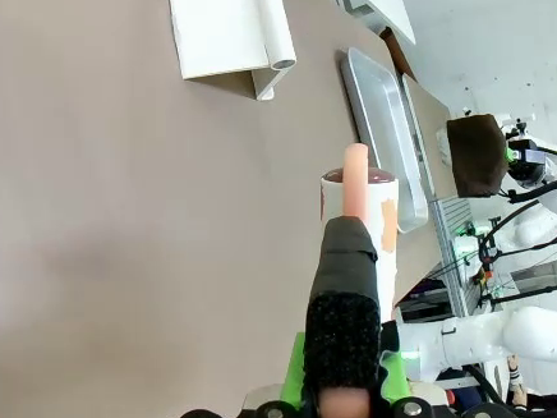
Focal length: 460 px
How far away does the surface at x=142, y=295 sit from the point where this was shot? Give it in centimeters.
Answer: 33.1 cm
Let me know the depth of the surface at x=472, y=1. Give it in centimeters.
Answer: 339.6 cm
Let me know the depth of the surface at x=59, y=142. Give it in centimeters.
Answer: 29.6 cm
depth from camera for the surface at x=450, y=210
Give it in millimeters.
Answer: 2262 mm
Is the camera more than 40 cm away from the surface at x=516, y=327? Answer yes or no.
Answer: yes
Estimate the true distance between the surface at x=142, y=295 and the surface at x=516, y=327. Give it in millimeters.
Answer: 799 mm
